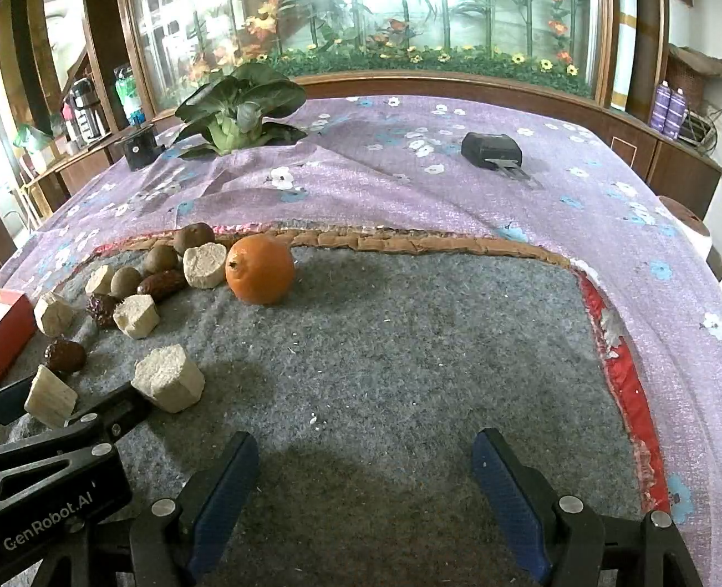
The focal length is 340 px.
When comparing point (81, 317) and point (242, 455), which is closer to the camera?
point (242, 455)

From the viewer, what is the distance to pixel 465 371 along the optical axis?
132 mm

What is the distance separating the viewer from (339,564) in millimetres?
83

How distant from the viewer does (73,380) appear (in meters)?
0.142

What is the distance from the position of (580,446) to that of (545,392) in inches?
1.08

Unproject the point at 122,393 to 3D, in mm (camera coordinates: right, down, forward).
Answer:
(-102, 38, 115)

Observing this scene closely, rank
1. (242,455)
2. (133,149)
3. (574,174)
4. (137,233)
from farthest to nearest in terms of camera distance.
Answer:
(133,149) → (574,174) → (137,233) → (242,455)

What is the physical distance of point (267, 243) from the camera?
0.157 m

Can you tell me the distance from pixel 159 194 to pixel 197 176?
0.051 m

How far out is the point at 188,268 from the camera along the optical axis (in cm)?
17.8

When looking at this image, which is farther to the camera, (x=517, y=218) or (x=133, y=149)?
(x=133, y=149)

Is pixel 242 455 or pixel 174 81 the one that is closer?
pixel 242 455

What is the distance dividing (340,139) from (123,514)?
0.394m

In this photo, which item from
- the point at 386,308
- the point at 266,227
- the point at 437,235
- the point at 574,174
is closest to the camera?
the point at 386,308

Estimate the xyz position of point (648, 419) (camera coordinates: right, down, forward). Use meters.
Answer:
(0.126, 0.048, 0.102)

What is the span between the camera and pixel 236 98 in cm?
32.0

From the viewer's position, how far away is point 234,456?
0.087m

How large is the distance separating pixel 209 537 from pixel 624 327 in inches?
7.75

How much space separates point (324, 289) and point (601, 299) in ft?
0.476

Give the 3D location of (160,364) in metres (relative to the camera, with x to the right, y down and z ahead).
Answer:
(-0.086, 0.027, 0.126)

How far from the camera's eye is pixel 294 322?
0.523ft

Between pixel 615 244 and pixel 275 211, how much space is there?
0.836ft

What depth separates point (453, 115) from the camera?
44.3 cm
